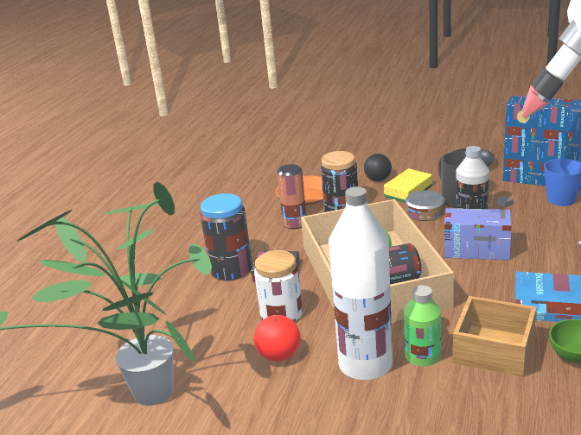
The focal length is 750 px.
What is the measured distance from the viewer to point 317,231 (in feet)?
5.038

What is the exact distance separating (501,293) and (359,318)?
1.167ft

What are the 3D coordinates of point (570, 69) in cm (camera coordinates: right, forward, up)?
(51.7, 137.3, 27.4)

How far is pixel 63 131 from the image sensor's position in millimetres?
2288

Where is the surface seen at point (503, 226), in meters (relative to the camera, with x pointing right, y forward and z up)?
(0.403, 1.409, -0.017)

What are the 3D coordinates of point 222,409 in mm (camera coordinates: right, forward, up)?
(-104, 1154, -294)

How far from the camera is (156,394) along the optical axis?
3.827 feet

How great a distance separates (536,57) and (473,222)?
1.314 metres

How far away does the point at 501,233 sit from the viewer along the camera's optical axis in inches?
55.77

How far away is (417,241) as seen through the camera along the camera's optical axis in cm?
143.6

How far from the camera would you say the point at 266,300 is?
4.267ft

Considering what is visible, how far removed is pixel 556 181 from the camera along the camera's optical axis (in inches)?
62.14

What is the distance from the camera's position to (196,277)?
1494mm

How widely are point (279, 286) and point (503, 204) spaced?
2.008ft

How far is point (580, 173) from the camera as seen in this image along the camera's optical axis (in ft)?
5.126
